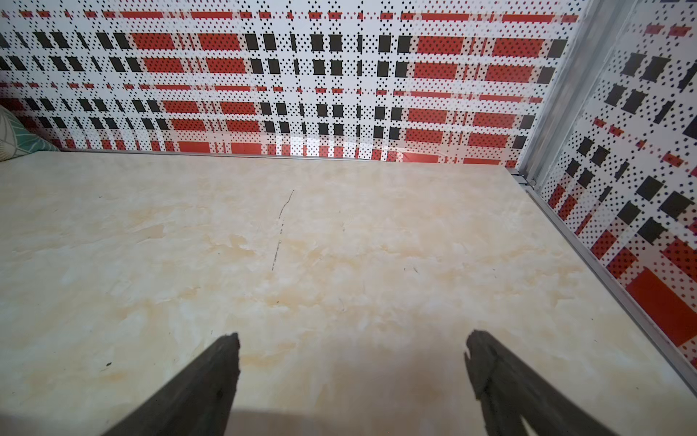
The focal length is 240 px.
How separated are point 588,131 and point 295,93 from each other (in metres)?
0.462

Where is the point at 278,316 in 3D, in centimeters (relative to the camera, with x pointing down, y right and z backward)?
(8.9, -6.7, -23.0)

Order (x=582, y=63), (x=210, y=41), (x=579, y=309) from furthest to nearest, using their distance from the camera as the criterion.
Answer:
1. (x=210, y=41)
2. (x=582, y=63)
3. (x=579, y=309)

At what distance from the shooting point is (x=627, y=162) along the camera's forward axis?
0.296m

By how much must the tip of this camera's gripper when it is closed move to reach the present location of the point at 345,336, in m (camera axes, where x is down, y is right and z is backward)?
(0.049, -0.009, -0.123)

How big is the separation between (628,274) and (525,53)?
31.5 centimetres

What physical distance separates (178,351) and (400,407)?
18.5cm

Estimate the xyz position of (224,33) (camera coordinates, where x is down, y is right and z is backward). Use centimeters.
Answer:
(-27.9, -20.6, -40.1)

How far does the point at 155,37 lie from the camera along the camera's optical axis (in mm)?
411

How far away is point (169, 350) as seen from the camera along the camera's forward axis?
8.11 inches

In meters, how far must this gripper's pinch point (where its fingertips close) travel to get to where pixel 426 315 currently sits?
0.158

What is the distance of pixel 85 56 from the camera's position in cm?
43.5

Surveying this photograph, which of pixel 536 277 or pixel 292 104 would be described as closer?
pixel 536 277

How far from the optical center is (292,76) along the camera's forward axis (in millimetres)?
432

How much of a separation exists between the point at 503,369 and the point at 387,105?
0.431 m

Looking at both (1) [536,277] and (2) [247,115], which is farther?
(2) [247,115]

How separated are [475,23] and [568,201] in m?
0.288

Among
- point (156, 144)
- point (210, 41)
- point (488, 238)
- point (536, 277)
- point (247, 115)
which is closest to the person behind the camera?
point (536, 277)

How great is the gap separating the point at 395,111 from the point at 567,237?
32.5 centimetres

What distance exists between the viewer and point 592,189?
33.8 centimetres

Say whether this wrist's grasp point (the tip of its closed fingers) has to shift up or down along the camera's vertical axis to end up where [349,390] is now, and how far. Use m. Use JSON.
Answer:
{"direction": "down", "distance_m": 0.073}

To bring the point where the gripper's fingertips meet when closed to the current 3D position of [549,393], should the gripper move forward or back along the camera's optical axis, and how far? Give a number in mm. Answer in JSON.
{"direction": "back", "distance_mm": 27}

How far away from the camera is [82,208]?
35.2 cm

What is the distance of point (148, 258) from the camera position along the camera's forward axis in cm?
28.3

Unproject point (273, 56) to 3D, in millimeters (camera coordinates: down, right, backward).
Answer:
(-251, -130, -415)

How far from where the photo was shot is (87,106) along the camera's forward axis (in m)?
0.490
